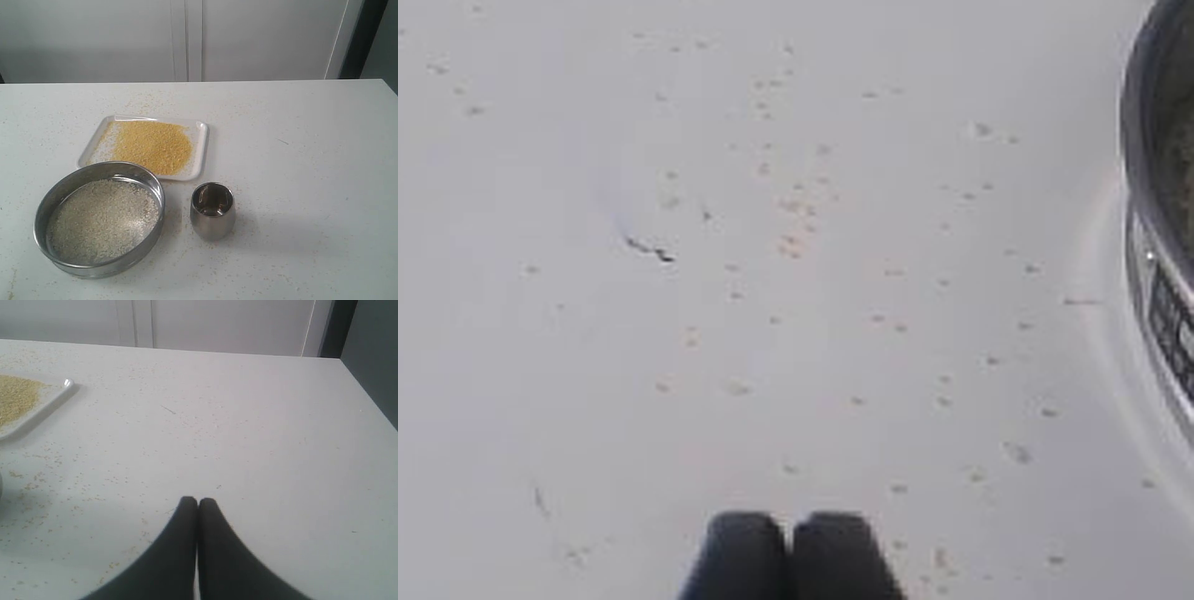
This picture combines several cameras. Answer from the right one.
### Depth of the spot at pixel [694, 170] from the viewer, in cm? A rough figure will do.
34 centimeters.

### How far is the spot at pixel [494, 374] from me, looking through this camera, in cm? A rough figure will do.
30 centimeters.

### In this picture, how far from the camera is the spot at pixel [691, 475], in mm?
281 millimeters.

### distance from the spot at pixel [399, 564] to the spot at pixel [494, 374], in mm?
47 millimeters.

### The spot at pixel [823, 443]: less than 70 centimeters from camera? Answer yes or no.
Yes.

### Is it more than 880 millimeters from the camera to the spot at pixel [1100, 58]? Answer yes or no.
No.

